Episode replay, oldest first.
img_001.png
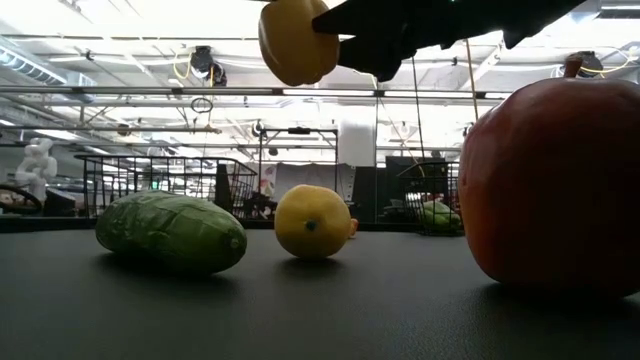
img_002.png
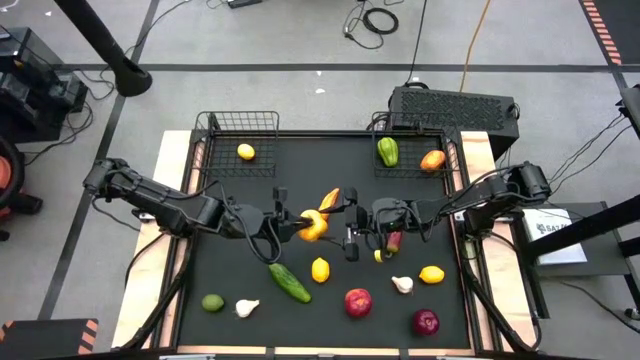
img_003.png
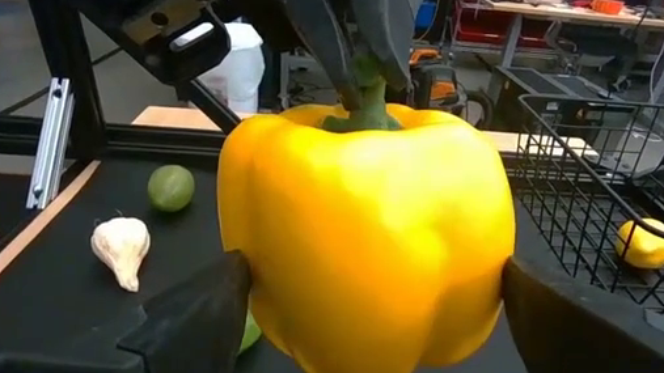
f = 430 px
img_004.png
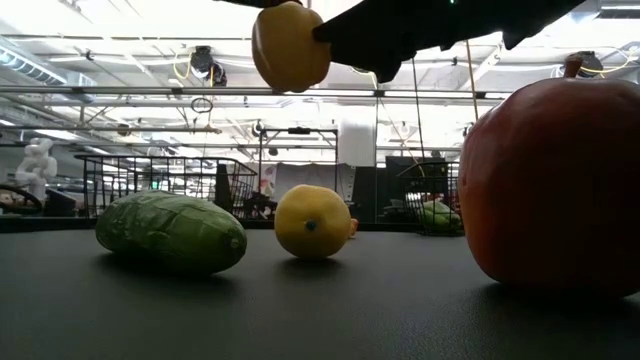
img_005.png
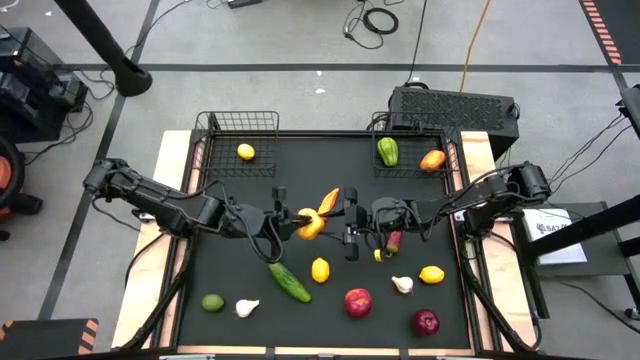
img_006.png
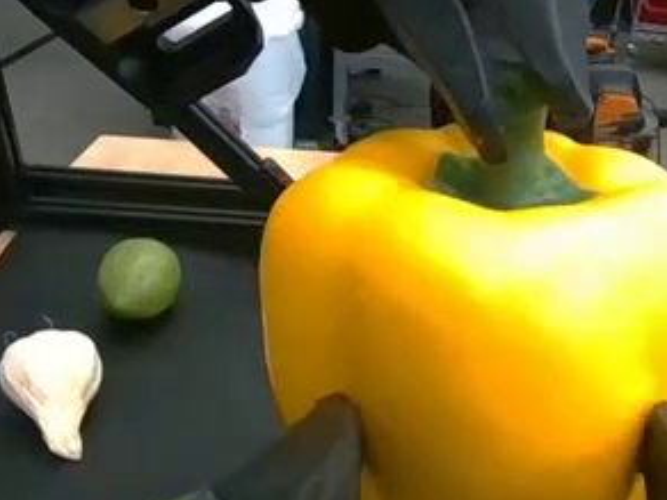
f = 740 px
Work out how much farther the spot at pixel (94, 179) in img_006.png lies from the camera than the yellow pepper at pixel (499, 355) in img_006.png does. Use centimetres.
~52.3 cm

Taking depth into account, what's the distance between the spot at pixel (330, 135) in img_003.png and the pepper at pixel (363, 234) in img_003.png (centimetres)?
~2.4 cm

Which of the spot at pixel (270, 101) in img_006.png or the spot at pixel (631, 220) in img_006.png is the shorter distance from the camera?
the spot at pixel (631, 220) in img_006.png

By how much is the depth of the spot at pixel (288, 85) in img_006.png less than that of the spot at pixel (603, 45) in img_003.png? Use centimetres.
102.5 cm

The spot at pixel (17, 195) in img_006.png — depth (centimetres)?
~58.0 cm

